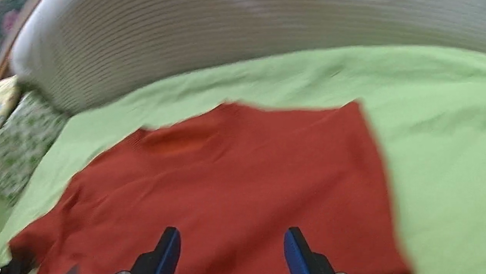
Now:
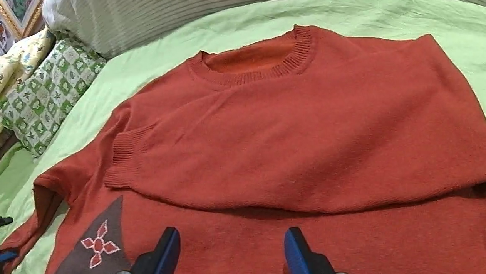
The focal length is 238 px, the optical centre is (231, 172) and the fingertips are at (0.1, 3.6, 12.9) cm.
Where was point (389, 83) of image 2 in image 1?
[304, 165]
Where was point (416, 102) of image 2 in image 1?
[325, 189]
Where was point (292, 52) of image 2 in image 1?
[216, 132]
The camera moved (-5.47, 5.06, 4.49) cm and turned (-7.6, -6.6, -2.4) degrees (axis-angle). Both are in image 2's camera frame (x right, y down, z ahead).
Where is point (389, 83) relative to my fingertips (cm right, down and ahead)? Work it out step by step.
Same point in image 1: (304, 165)
Lens distortion: too large to triangulate
Depth by eye ~ 17.1 cm
Right of the camera ~ 14.5 cm
Down from the camera ~ -8.1 cm
From the fingertips = (right, down, depth) - fingertips = (14.5, -8.1, 17.1) - (0.1, 3.6, 12.9) = (14.4, -11.7, 4.2) cm
Is that point where the fingertips would close? no
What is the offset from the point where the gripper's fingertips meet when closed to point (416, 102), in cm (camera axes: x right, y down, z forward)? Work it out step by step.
Same point in image 1: (325, 189)
Lens distortion: too large to triangulate
Depth by eye ~ 14.7 cm
Right of the camera ~ 15.4 cm
Down from the camera ~ -5.8 cm
From the fingertips = (right, down, depth) - fingertips = (15.4, -5.8, 14.7) - (0.1, 3.6, 12.9) = (15.3, -9.4, 1.8) cm
Is that point where the fingertips would close? no
